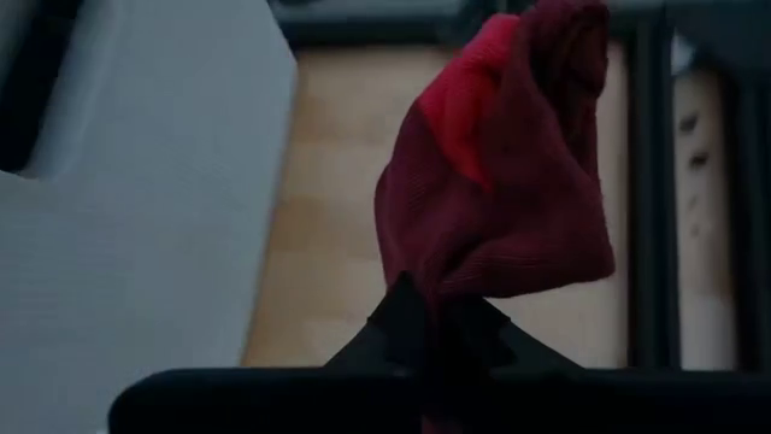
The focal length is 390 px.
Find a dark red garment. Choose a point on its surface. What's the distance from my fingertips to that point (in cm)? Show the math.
Where the fingertips would meet: at (428, 285), depth ≈ 10.9 cm
Dark red garment: at (490, 218), depth ≈ 9.5 cm
Forward = object depth - fingertip depth = 9.5 - 10.9 = -1.4 cm
Right of the fingertips ≈ 1.4 cm
Down from the fingertips ≈ -1.8 cm
Distance = sqrt(forward^2 + right^2 + down^2) = sqrt((-1.4)^2 + 1.4^2 + (-1.8)^2) = 2.7 cm
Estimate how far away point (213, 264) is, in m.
0.23
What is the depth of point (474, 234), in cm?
9.6
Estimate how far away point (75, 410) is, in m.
0.16
